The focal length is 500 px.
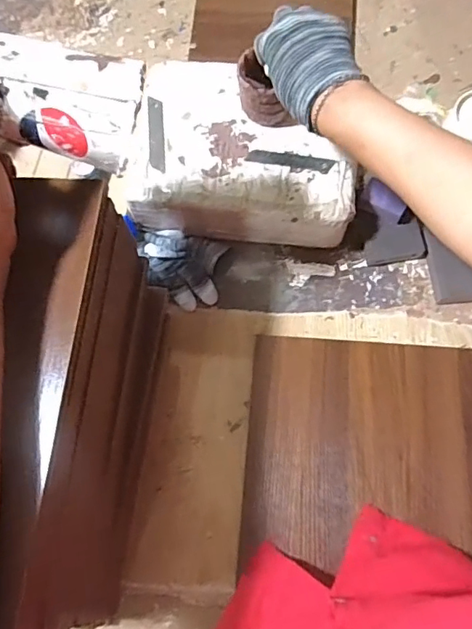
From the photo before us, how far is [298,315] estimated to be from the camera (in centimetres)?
61.6

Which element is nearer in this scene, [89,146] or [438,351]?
[89,146]

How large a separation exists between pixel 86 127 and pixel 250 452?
1.202 feet

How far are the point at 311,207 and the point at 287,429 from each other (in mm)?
246

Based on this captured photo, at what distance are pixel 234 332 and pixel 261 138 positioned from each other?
23.3cm

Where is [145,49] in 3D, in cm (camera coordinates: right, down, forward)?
(-13.5, -39.6, 73.6)

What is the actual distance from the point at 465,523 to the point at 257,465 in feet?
0.715

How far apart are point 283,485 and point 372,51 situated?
2.020ft

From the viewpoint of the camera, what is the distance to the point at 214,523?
0.543 meters

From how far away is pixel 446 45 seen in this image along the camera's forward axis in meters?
0.707

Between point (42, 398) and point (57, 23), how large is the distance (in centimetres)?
67.2

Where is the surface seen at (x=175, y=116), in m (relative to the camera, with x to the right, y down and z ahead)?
(-0.071, -0.235, 0.587)

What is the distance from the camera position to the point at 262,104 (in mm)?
529

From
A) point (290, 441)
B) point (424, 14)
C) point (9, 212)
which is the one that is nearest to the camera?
point (9, 212)

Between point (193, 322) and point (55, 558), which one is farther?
point (193, 322)

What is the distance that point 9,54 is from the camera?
33.0cm

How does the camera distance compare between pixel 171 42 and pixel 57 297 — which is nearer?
pixel 57 297

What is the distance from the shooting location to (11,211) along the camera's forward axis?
35.3 centimetres

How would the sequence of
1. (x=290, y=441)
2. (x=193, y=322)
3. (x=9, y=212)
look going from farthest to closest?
(x=193, y=322), (x=290, y=441), (x=9, y=212)

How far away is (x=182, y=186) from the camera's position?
1.848 feet

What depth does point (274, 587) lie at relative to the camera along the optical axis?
1.585 feet

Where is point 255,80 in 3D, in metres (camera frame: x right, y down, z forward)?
(0.021, -0.245, 0.513)

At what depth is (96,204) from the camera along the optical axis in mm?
393
